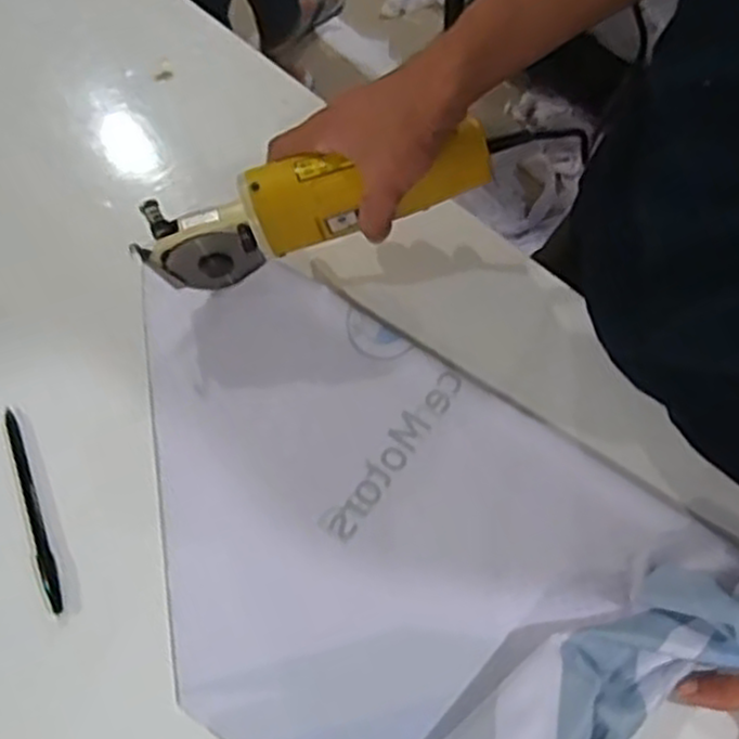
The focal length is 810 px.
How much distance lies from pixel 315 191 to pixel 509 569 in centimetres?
27.9

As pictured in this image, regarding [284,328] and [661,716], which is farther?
[284,328]

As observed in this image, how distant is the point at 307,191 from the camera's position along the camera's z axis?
0.544 metres

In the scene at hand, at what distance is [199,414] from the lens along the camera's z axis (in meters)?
0.570

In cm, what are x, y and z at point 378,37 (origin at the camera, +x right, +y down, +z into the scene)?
(3.2, -72.7, 180.6)

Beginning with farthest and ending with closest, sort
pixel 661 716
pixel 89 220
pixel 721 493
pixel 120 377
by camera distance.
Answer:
1. pixel 89 220
2. pixel 120 377
3. pixel 721 493
4. pixel 661 716

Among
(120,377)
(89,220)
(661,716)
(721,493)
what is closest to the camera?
(661,716)

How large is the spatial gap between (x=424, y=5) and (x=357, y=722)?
168.6 centimetres

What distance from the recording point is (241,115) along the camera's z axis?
692mm

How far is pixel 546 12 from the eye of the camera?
1.522 ft

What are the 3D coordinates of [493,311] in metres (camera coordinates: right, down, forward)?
(0.097, -0.043, 0.603)

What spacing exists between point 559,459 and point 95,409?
1.045 ft

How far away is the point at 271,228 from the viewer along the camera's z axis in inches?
21.70

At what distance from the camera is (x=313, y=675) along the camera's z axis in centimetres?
49.3

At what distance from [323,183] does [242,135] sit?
16.5cm

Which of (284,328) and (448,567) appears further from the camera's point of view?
(284,328)

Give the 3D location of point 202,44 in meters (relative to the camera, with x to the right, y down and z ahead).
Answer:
(-0.139, -0.279, 0.728)

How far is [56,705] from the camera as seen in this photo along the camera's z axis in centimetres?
49.8

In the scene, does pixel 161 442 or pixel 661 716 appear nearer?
pixel 661 716

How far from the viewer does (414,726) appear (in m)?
0.474

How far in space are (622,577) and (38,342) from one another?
0.436m

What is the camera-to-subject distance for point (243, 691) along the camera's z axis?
49.1 centimetres

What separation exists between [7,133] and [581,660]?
595 millimetres
